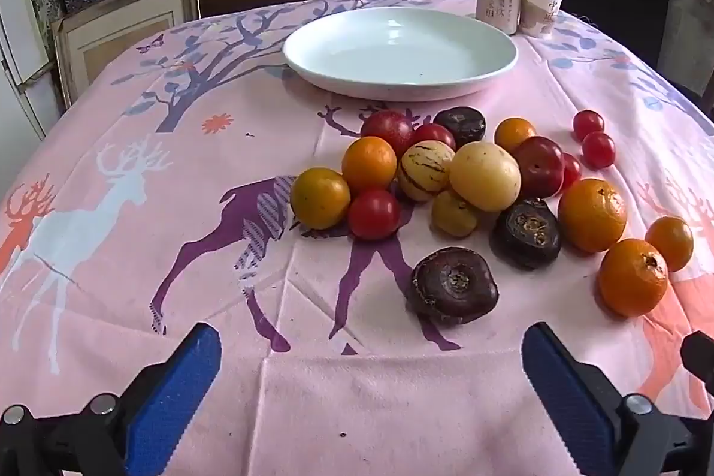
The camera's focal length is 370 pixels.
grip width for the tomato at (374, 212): 30 millimeters
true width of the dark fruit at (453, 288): 44 millimeters
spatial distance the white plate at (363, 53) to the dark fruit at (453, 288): 330 millimeters
